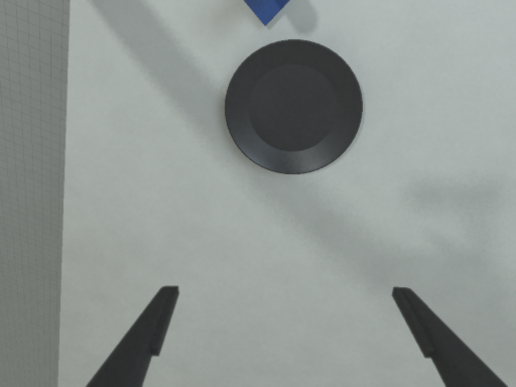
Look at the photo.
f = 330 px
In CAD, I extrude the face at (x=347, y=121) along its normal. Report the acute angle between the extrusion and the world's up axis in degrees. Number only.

25

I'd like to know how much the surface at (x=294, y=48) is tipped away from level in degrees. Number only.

27

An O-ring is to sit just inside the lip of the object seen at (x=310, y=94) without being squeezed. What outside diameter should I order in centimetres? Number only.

13

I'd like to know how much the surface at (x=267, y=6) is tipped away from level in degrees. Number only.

0

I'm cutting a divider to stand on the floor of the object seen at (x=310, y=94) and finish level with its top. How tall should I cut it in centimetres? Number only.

1

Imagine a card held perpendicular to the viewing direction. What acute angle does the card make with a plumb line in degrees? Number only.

57

